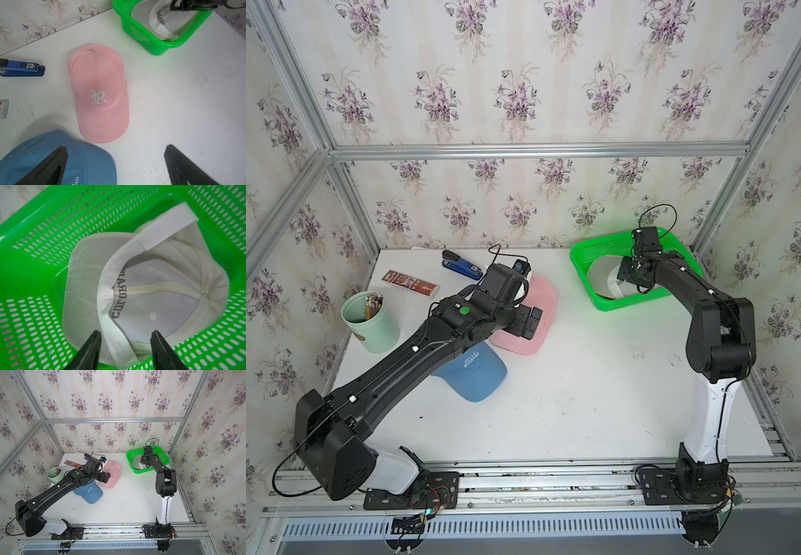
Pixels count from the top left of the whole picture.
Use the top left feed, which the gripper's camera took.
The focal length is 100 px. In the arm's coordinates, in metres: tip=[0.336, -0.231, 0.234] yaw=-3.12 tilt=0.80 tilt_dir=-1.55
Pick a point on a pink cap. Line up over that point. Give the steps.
Pink cap: pixel (98, 89)
Where the gripper would land: (116, 136)
Offset right in the picture ≈ -0.044 m
Offset up in the picture ≈ 0.102 m
Picture right, in the arm's axes = (cos(yaw), sin(yaw)) = (cos(-3.12), sin(-3.12)) = (-1.000, -0.022)
Picture up, in the arm's axes = (-sin(yaw), cos(yaw)) = (0.022, -1.000)
Move = offset right · picture right + offset up · picture up = -0.044 · (-1.000, -0.022) + 0.102 · (0.022, -1.000) = (0.046, -0.101) m
New position = tip + move = (0.336, -0.231) + (0.046, -0.101) = (0.382, -0.332) m
Distance to move = √(0.046² + (-0.101)²) = 0.111 m
Lined up to begin with (within 0.02 m)? 0.111 ≥ 0.02, so no
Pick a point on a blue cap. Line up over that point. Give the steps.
Blue cap: pixel (94, 160)
Where the gripper would land: (116, 136)
Offset right in the picture ≈ -0.055 m
Offset up in the picture ≈ -0.053 m
Picture right, in the arm's axes = (cos(yaw), sin(yaw)) = (cos(-3.12), sin(-3.12)) = (-1.000, -0.022)
Picture up, in the arm's axes = (-sin(yaw), cos(yaw)) = (0.022, -1.000)
Move = offset right · picture right + offset up · picture up = -0.055 · (-1.000, -0.022) + (-0.053) · (0.022, -1.000) = (0.054, 0.054) m
New position = tip + move = (0.336, -0.231) + (0.054, 0.054) = (0.390, -0.177) m
Distance to move = √(0.054² + 0.054²) = 0.076 m
Lined up to begin with (within 0.02 m)? 0.076 ≥ 0.02, so no
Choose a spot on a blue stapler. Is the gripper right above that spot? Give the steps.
Blue stapler: pixel (17, 68)
Where the gripper would land: (116, 136)
Offset right in the picture ≈ -0.313 m
Offset up in the picture ≈ 0.189 m
Picture right, in the arm's axes = (cos(yaw), sin(yaw)) = (cos(-3.12), sin(-3.12)) = (-1.000, -0.022)
Picture up, in the arm's axes = (-sin(yaw), cos(yaw)) = (0.022, -1.000)
Move = offset right · picture right + offset up · picture up = -0.313 · (-1.000, -0.022) + 0.189 · (0.022, -1.000) = (0.317, -0.182) m
New position = tip + move = (0.336, -0.231) + (0.317, -0.182) = (0.653, -0.413) m
Distance to move = √(0.317² + (-0.182)²) = 0.366 m
Lined up (within 0.02 m)? 0.366 ≥ 0.02, so no
